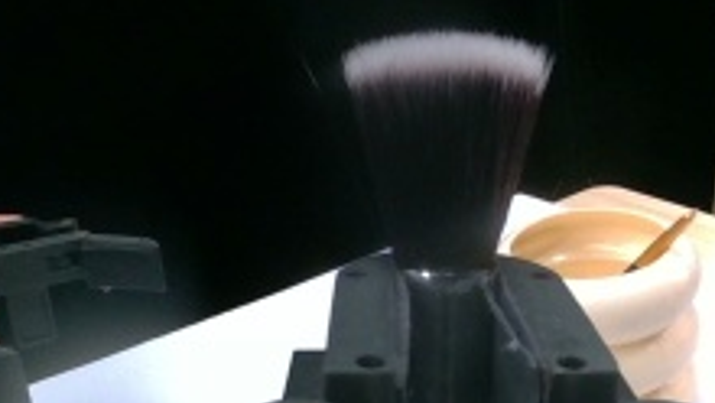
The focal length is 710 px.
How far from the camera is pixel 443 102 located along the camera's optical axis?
7.6 cm

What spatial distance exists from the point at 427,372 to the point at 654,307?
0.25 metres

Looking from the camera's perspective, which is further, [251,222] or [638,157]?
[638,157]

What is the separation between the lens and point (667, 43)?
1.41 metres

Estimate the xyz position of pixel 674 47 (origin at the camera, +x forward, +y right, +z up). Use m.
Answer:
(1.410, 0.629, 0.304)

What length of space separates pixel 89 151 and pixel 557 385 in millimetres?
1306

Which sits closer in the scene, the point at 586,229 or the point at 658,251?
the point at 658,251

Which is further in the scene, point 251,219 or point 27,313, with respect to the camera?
point 251,219

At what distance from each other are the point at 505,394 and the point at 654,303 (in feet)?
0.82

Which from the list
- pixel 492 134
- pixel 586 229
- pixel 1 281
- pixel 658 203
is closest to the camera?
pixel 492 134

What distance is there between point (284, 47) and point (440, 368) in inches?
51.73

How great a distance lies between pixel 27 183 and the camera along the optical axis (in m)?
1.25

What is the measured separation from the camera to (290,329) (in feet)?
1.72

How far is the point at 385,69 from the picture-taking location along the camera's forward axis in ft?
0.26

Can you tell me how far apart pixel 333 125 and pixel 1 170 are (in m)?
0.60

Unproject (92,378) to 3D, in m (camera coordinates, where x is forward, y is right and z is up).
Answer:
(0.519, -0.196, -0.132)

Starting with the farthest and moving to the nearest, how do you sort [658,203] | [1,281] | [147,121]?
[147,121] > [658,203] > [1,281]

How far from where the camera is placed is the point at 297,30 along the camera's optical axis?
1.36 metres

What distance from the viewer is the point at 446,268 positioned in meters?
0.08

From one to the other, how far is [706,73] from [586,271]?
1214mm

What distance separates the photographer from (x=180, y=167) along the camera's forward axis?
52.45 inches

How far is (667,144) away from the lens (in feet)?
4.86

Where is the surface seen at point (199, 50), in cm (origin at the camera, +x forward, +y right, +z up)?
(130.2, -27.9, 26.6)
